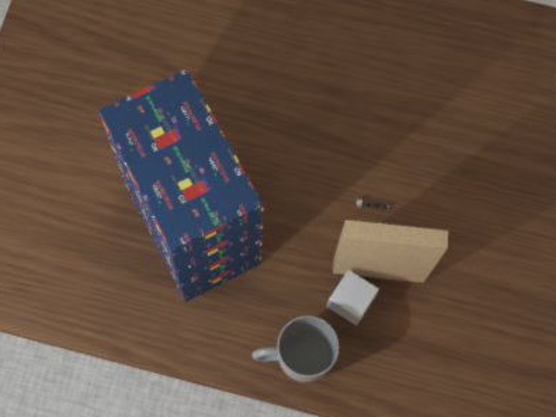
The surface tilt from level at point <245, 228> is 90°.
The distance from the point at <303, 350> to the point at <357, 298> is 9.8 centimetres.
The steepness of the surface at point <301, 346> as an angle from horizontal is 0°.
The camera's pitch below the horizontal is 72°.
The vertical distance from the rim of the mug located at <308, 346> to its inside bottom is 7.2 centimetres.
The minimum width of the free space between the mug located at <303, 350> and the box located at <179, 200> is 9.7 centimetres.
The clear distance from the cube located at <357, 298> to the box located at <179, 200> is 10.2 centimetres.
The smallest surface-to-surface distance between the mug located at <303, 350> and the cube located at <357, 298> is 3.4 centimetres.
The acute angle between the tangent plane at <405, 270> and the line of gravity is 0°.
